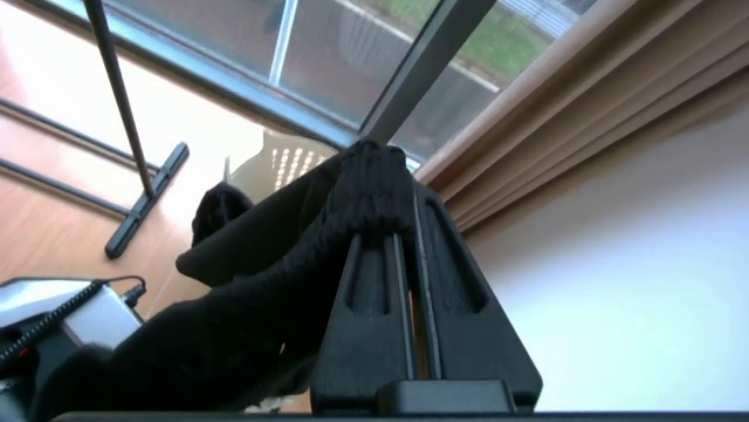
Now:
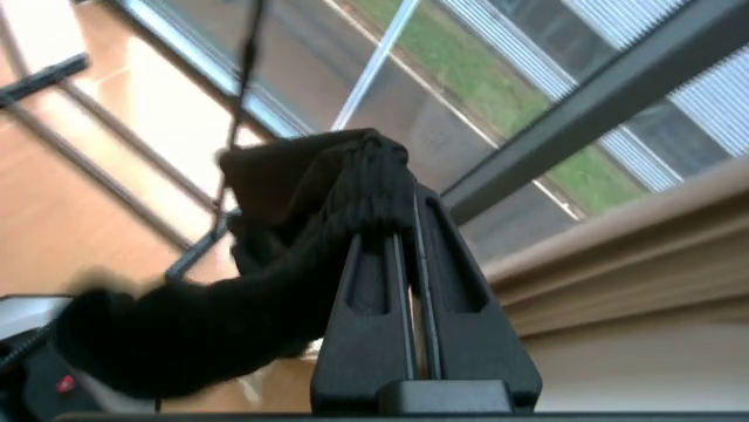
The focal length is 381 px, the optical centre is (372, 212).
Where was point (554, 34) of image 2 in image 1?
out of view
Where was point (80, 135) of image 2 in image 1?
out of view
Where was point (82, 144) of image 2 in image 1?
out of view
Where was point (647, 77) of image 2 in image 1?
out of view
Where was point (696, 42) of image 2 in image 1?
out of view
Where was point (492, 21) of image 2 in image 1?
out of view
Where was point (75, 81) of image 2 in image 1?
out of view
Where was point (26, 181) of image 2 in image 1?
out of view
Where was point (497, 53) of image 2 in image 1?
out of view
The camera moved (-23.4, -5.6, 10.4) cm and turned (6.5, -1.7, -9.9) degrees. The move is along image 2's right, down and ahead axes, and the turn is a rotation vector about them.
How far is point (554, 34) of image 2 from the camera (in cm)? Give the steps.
Same point in image 1: out of view, so can't triangulate
Depth ≈ 84.5 cm
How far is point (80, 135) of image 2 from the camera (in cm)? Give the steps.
Same point in image 1: out of view, so can't triangulate
Depth ≈ 124.8 cm
